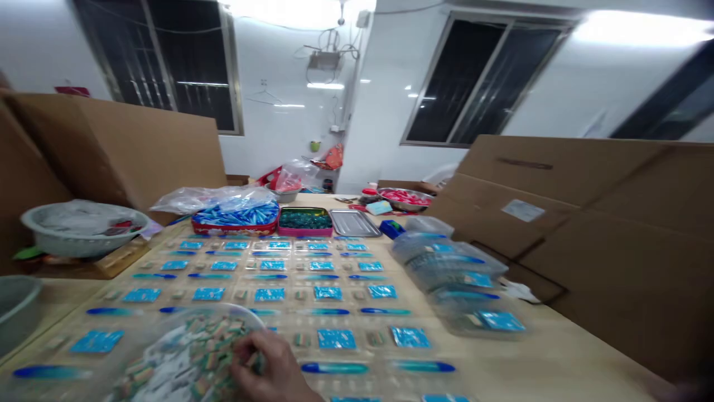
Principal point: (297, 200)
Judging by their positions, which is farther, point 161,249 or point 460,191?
point 460,191

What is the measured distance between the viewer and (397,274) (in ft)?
1.863

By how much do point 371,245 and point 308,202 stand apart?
529 mm

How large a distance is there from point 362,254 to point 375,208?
475 millimetres

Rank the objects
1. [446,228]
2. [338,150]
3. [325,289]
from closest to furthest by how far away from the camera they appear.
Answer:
[325,289] < [446,228] < [338,150]

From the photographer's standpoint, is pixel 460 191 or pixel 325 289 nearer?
pixel 325 289

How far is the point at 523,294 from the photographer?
53.1 centimetres

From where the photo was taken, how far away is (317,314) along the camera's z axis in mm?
423

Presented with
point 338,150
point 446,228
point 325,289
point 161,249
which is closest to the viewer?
point 325,289

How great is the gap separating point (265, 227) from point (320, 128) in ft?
5.737

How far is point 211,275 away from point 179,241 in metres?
0.272

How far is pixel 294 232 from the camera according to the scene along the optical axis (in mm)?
732

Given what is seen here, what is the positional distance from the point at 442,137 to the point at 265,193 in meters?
2.509

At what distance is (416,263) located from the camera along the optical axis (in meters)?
0.554

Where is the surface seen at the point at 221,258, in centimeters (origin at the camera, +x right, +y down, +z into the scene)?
(-26.0, 26.2, 59.3)

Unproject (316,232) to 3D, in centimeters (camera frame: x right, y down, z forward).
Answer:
(8.2, 18.0, 74.6)

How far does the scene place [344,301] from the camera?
46.0 centimetres

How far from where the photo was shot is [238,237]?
2.377 ft

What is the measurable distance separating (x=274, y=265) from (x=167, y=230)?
546 mm

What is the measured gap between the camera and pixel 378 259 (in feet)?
2.062

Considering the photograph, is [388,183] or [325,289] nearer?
[325,289]

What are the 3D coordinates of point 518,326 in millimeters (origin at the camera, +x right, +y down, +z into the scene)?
(500, 375, 392)

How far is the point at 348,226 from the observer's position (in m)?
0.867
